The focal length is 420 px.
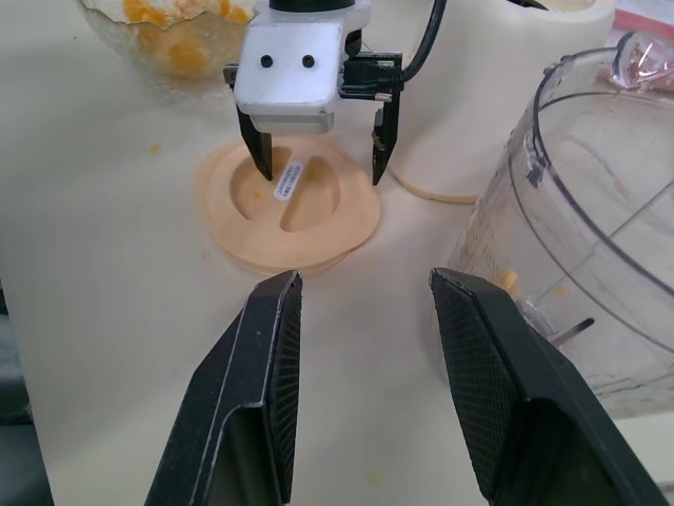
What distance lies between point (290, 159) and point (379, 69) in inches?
5.35

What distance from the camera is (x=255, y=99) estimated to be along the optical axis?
0.184m

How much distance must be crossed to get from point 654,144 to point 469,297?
167mm

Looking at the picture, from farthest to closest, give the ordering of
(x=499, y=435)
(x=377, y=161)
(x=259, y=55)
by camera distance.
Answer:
1. (x=377, y=161)
2. (x=259, y=55)
3. (x=499, y=435)

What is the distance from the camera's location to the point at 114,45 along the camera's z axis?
0.328m

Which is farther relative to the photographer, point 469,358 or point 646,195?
point 646,195

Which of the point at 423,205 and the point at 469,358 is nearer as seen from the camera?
the point at 469,358

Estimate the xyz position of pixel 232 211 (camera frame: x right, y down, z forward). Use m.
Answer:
(-0.072, -0.029, 0.298)

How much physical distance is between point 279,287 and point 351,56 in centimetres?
17.0

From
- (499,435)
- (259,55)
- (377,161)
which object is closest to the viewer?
(499,435)

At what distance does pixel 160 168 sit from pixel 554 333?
0.297 metres

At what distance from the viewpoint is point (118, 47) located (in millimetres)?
328

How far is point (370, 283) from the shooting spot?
29.2 cm

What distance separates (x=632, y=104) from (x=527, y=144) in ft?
0.307

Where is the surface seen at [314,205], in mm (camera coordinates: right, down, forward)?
(-14, -35, 305)

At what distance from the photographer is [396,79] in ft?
0.642

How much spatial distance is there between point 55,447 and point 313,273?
178 mm

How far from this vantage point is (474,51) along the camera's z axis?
24.4cm

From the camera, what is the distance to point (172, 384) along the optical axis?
24.3 centimetres

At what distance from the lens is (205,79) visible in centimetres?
38.8

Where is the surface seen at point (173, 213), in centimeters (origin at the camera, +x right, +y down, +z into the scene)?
(-11.7, -2.9, 30.5)

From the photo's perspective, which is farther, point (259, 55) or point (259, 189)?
point (259, 189)

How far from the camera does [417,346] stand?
271 mm
